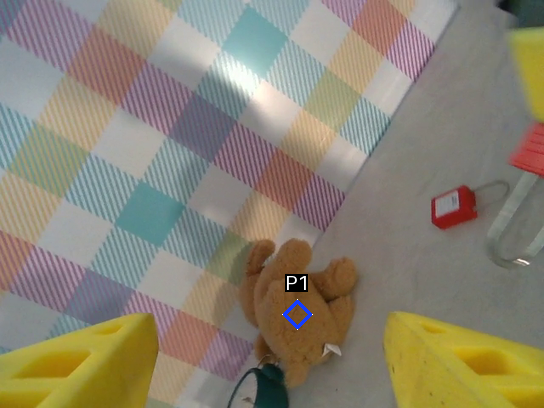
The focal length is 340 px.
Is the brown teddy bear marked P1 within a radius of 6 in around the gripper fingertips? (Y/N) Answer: N
